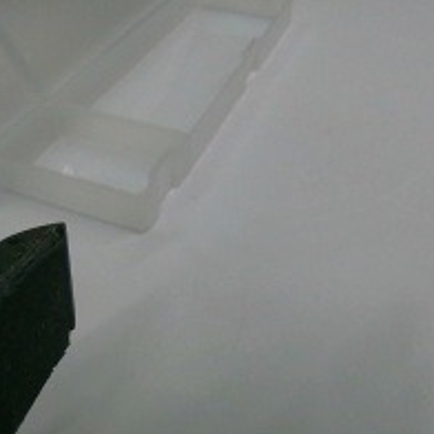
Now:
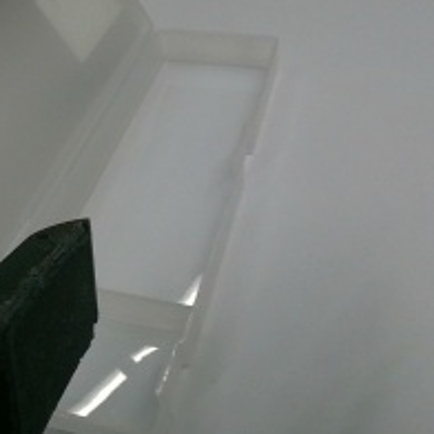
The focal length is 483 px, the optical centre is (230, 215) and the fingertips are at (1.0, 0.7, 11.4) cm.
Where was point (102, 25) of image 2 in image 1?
out of view
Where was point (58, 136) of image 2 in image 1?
[104, 23]
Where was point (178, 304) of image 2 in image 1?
[175, 130]
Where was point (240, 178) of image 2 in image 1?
[242, 86]
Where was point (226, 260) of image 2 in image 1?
[221, 131]
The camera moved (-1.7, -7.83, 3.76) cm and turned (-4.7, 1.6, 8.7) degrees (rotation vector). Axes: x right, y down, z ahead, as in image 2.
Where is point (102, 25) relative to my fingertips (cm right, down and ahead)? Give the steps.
In image 1: out of view, so can't triangulate
Depth by eye ≈ 24.6 cm
Right of the camera = (x - centre x) * depth / focal length = (102 - 230) * 24.6 / 483 = -6.5 cm
Down from the camera = (y - centre y) * depth / focal length = (25 - 215) * 24.6 / 483 = -9.7 cm
Offset = (right, down, depth) - fingertips = (-6.5, -9.7, 24.6) - (1.0, 0.7, 11.4) = (-7.5, -10.4, 13.2) cm
Would closing now pinch that exact spot? no
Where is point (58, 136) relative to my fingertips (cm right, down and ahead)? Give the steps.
In image 1: (104, 23)
Lens distortion: small
With the camera's turn undone = (104, 23) rotated by (4.7, -1.6, -8.7) degrees = (53, -3)
Parallax in y = -3 - 136 = -139 px
Pixels from centre = -3 - 215 = -218 px
Depth = (focal length * move down - pixels from centre * move ahead) / parallax = (483 * (-7.83) - (-218) * 3.76) / (-139) = (-3781.89 - (-819.68)) / (-139) = -2962.21 / (-139) = 21.3 cm
Right of the camera = (x - centre x) * depth / focal length = (58 - 230) * 21.3 / 483 = -7.6 cm
Down from the camera = (y - centre y) * depth / focal length = (136 - 215) * 21.3 / 483 = -3.5 cm
Offset = (right, down, depth) - fingertips = (-7.6, -3.5, 21.3) - (1.0, 0.7, 11.4) = (-8.6, -4.2, 9.9) cm
Would closing now pinch that exact spot? no
